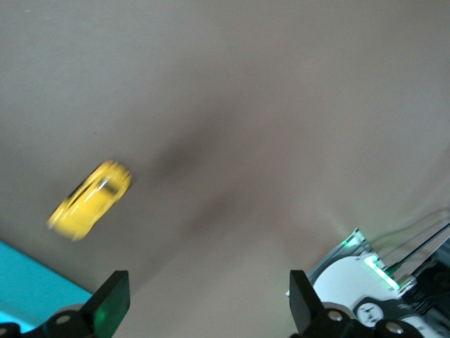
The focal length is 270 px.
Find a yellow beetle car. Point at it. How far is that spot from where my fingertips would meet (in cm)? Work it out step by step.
Where the fingertips would meet: pixel (210, 275), depth: about 16.4 cm
Yellow beetle car: pixel (79, 213), depth: about 32.3 cm
Forward = object depth - fingertip depth = 32.3 - 16.4 = 15.9 cm
Right of the fingertips: about -16.6 cm
Down from the fingertips: about -1.3 cm
Straight-line distance = sqrt(forward^2 + right^2 + down^2) = sqrt(15.9^2 + (-16.6)^2 + (-1.3)^2) = 23.0 cm
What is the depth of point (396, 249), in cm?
59.5
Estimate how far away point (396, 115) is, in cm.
47.4
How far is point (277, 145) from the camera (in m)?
0.417
